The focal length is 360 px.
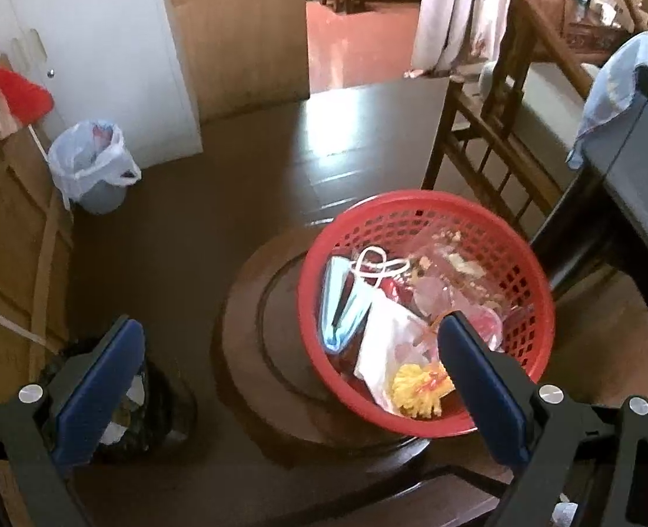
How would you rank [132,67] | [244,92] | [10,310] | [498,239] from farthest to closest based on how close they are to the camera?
1. [244,92]
2. [132,67]
3. [10,310]
4. [498,239]

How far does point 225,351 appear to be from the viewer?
418 millimetres

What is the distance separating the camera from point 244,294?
0.459 meters

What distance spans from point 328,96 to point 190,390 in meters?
1.236

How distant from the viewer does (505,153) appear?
0.584 meters

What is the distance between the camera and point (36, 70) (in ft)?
2.182

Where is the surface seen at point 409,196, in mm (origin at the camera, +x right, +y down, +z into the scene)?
(76, -57, 307)

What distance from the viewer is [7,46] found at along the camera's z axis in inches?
21.74

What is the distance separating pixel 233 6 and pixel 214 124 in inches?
18.84

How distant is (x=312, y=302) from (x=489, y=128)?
55.1cm

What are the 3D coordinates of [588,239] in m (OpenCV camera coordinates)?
(0.266, -0.014, 0.292)

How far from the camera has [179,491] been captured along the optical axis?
64.9cm

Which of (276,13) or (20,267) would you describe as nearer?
(20,267)

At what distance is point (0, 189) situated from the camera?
0.554 m

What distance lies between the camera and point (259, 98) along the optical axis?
144.2 centimetres

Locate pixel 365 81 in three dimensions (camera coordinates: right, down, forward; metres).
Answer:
(0.232, -0.942, 1.719)

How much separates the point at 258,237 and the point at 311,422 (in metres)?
0.684

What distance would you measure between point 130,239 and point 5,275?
44.7 cm

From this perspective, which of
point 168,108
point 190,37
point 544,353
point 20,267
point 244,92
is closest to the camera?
point 544,353

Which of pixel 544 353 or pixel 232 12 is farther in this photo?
pixel 232 12

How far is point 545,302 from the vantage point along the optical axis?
0.255 metres

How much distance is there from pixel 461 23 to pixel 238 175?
1.381 m

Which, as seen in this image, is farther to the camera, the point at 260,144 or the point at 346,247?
the point at 260,144
